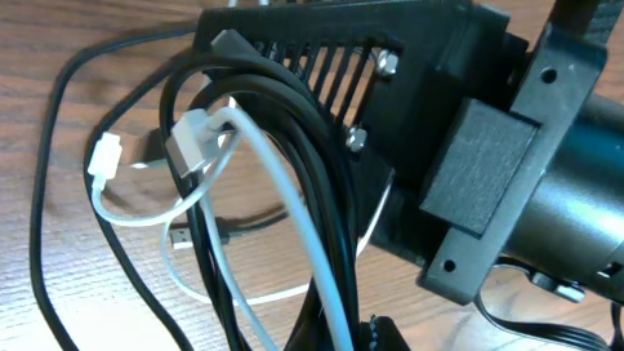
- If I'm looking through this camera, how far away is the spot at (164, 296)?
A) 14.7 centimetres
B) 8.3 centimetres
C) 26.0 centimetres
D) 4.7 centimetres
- C
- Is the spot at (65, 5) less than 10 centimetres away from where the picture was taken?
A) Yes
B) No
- B
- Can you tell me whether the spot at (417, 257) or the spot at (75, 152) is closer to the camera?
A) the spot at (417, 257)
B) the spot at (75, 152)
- A
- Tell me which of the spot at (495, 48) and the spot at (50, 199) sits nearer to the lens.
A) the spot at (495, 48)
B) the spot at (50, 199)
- A
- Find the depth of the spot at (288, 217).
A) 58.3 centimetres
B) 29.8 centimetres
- B
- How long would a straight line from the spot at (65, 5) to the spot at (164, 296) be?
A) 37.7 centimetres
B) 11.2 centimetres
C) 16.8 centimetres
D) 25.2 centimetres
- C
